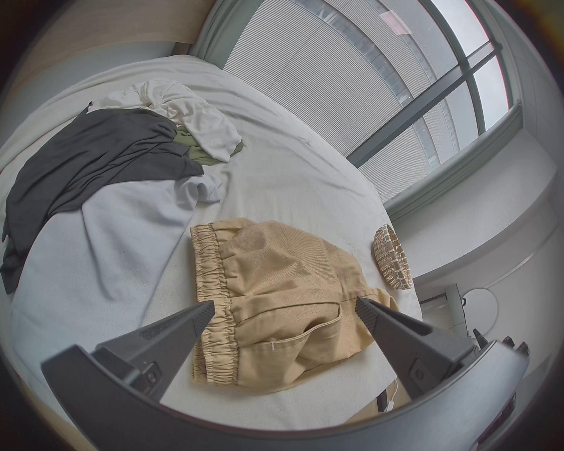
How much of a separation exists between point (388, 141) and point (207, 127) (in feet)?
4.755

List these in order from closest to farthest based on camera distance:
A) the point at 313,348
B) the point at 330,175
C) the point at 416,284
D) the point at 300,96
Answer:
1. the point at 313,348
2. the point at 330,175
3. the point at 300,96
4. the point at 416,284

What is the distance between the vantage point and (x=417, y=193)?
4.344ft

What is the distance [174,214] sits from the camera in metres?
0.179

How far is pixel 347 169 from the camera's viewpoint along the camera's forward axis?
3.138ft

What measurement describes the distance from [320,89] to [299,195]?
1078 mm

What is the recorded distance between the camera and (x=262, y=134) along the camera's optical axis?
1.501 feet

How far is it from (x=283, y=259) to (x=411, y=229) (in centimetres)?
213.1

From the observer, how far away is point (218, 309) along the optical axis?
4.95 inches

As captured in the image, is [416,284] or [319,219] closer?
[319,219]

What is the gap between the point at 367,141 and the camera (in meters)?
1.188

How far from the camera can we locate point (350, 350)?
195 millimetres

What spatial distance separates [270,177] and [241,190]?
4.12 inches

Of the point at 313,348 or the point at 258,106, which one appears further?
the point at 258,106

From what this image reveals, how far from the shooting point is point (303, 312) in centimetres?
12.4

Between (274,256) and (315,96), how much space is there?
1.291 m

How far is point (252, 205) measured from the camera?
0.287 meters

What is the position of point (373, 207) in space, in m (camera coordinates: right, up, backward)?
(0.602, 0.117, -0.900)

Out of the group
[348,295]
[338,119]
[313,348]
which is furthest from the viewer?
[338,119]

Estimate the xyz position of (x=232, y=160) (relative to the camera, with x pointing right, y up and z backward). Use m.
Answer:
(-0.109, 0.147, -0.320)

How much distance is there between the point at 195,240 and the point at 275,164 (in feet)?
1.056

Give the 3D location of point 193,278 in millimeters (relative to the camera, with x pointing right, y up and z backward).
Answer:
(-112, -68, -171)

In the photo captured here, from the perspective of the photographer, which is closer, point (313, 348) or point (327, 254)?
point (313, 348)
